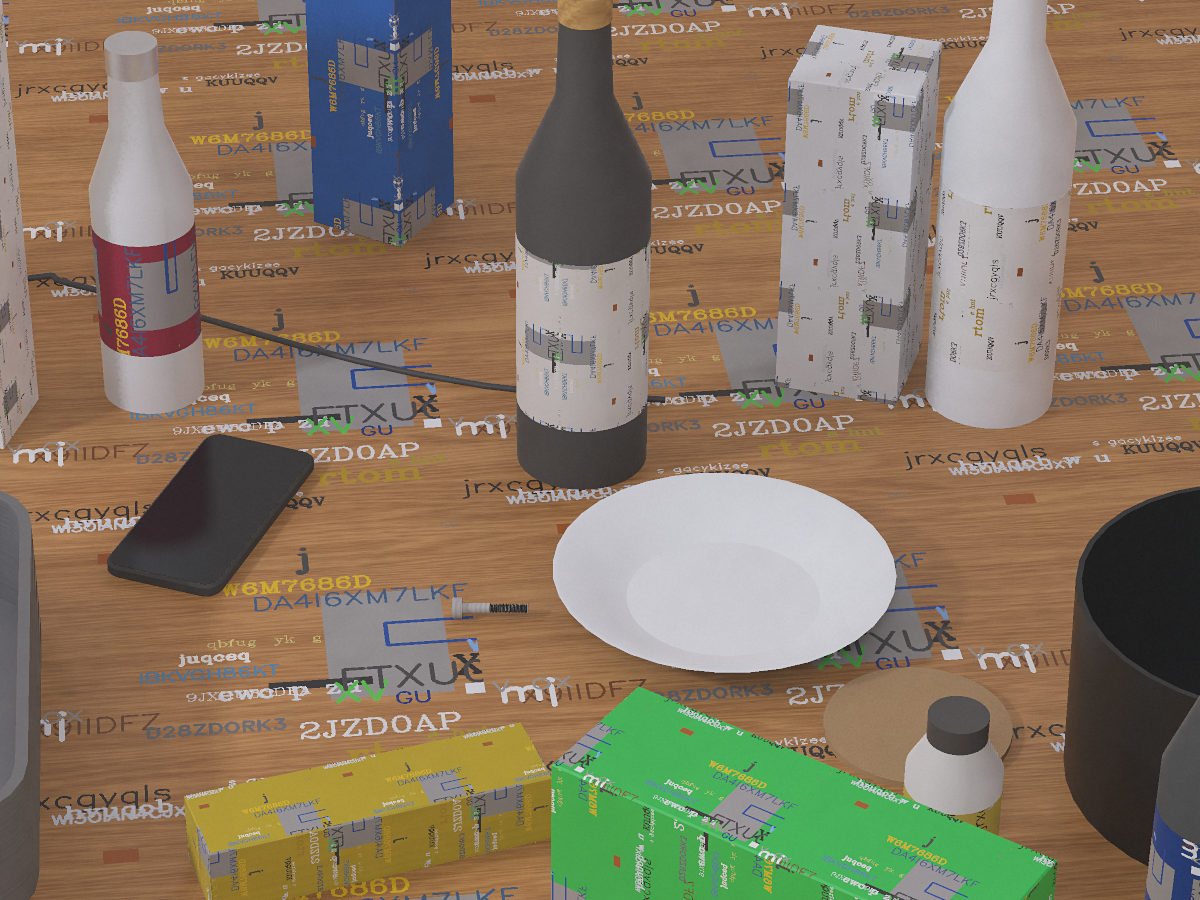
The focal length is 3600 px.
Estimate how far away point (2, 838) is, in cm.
173.7
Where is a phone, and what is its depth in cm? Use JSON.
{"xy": [211, 515], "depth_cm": 203.8}
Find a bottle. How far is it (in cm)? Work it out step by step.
Pixel: (144, 242)
Edge pixels: (91, 225), (194, 219)
Span in the image = √((194 − 91)² + (225 − 219)²) = 103 px
Physical span ≈ 6.0 cm
Depth = focal length × physical span ÷ span in the image = 3600 × 6.0 ÷ 103 = 209.7 cm
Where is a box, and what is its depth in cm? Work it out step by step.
Pixel: (369, 816)
Edge pixels: (356, 758), (382, 877)
Span in the image = √((382 − 356)² + (877 − 758)²) = 122 px
Physical span ≈ 6.1 cm
Depth = focal length × physical span ÷ span in the image = 3600 × 6.1 ÷ 122 = 180.0 cm
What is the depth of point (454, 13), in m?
2.580
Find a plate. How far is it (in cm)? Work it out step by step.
Pixel: (724, 572)
Edge pixels: (553, 573), (895, 573)
Span in the image = 895 − 553 = 342 px
Physical span ≈ 18.7 cm
Depth = focal length × physical span ÷ span in the image = 3600 × 18.7 ÷ 342 = 196.8 cm
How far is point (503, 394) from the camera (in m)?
2.161
